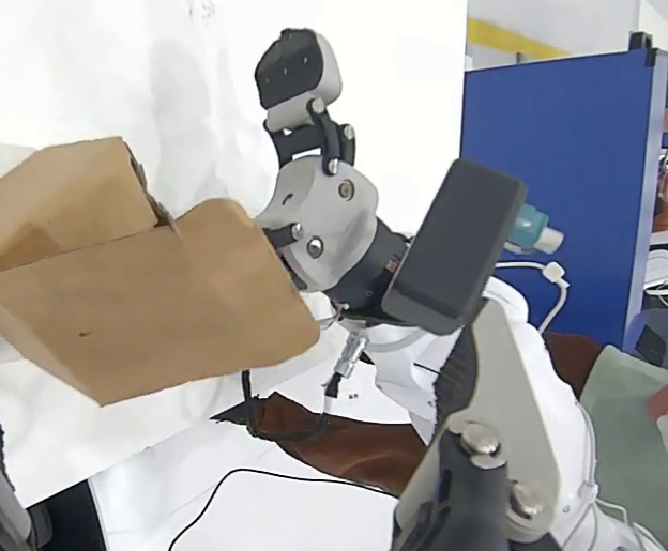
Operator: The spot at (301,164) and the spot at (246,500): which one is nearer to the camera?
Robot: the spot at (301,164)
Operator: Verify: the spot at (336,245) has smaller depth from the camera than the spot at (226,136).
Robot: yes
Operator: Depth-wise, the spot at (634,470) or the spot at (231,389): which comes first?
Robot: the spot at (231,389)
